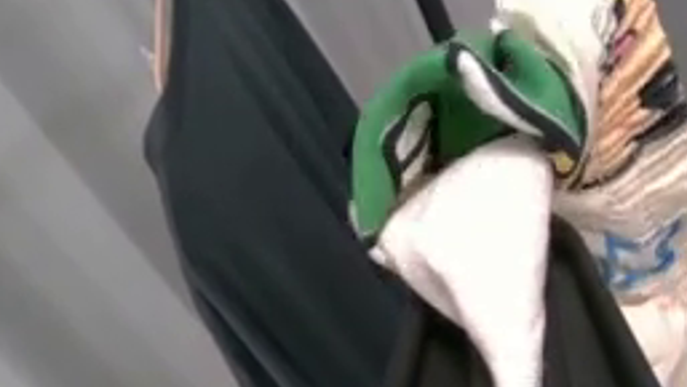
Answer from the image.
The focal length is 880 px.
(1) Is the point at column 33, row 156 at a shallower depth than the point at column 236, row 196?
Solution: No.
(2) Based on this photo, what's the distance between the point at column 196, row 385 and the point at column 367, row 385?
Solution: Around 0.808 metres, point to point.
(3) Range to the point at column 367, row 385?
Solution: The camera is 0.633 metres from the point at column 367, row 385.
(4) What's nearer the camera in this picture, the point at column 394, row 41 or the point at column 249, row 137?
Solution: The point at column 249, row 137, I think.
(5) Estimate depth: the point at column 196, row 385.
Solution: The camera is 1.385 metres from the point at column 196, row 385.
(6) Any idea how far the point at column 22, row 81 is from the point at column 394, row 41?
Solution: Around 0.568 metres, point to point.
(7) For this image, determine the depth of the point at column 22, row 81.
Solution: 1.149 metres from the camera.
